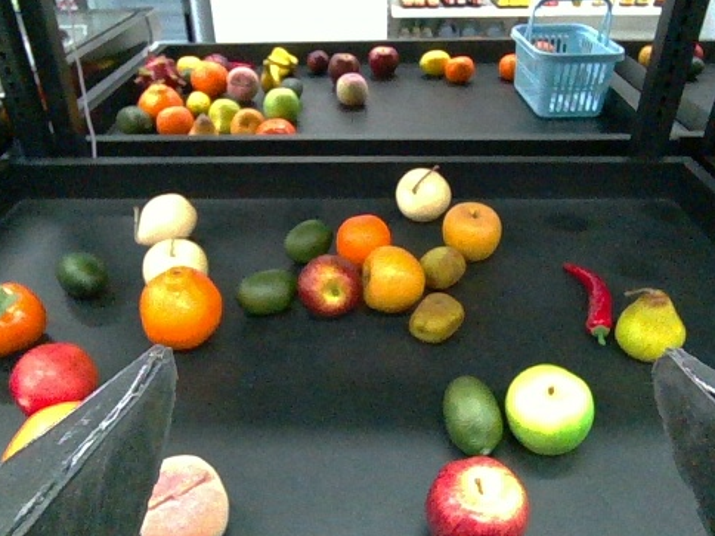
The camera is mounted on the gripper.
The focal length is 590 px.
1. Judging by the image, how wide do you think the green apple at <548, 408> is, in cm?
~8.3 cm
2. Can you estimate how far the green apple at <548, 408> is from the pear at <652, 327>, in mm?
~203 mm
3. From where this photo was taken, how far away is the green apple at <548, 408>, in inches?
~22.0 in
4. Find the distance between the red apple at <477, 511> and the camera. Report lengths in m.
~0.454 m
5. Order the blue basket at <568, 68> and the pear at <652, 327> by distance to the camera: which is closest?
the pear
